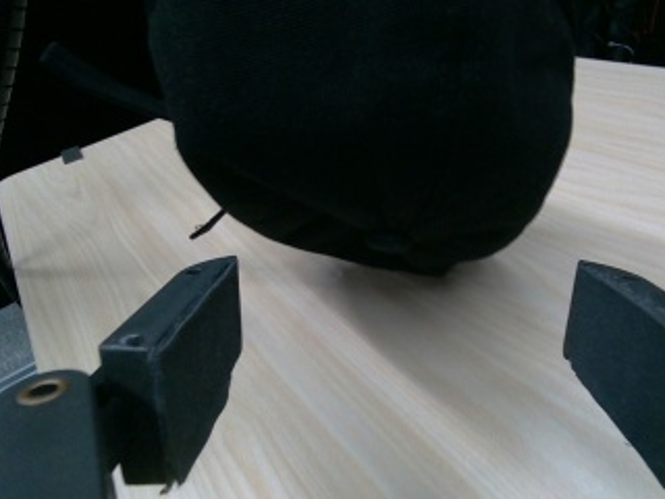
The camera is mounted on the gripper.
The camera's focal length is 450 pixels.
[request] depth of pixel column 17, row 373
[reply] 117.2 cm.
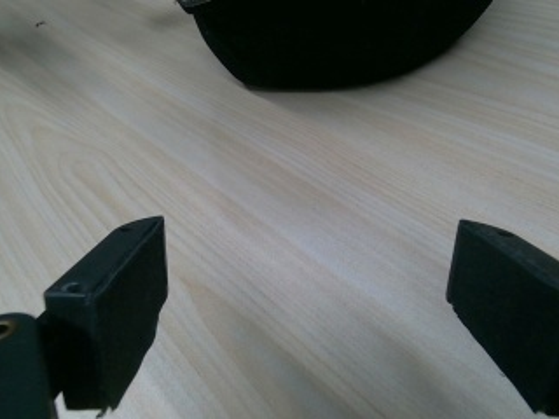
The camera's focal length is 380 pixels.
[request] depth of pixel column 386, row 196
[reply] 16.1 cm.
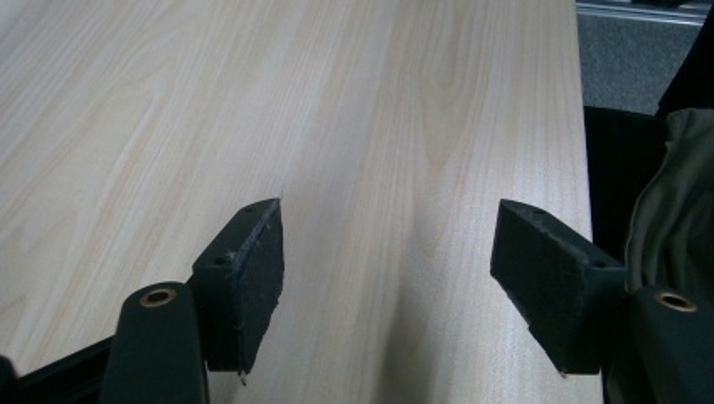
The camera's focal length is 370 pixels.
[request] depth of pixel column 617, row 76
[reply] 100.9 cm.
